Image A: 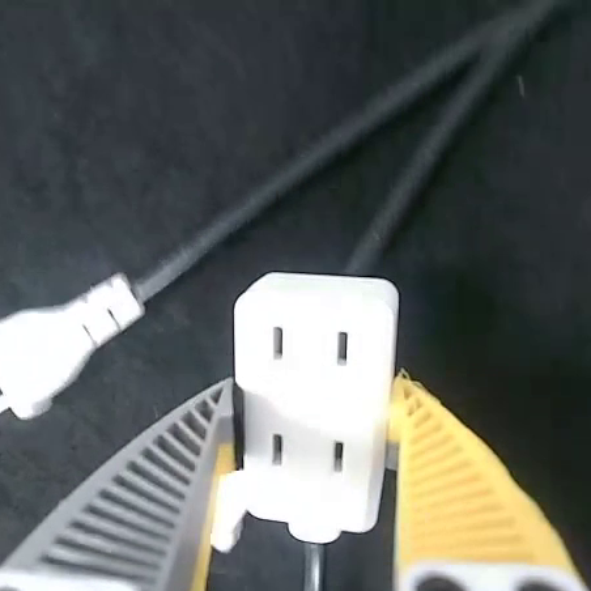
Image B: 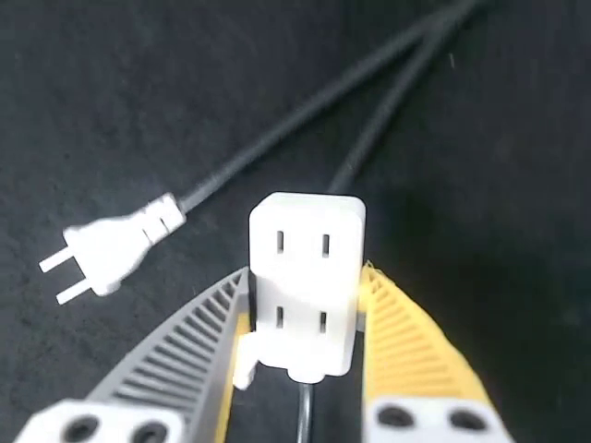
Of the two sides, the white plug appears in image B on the left.
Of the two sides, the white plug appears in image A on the left.
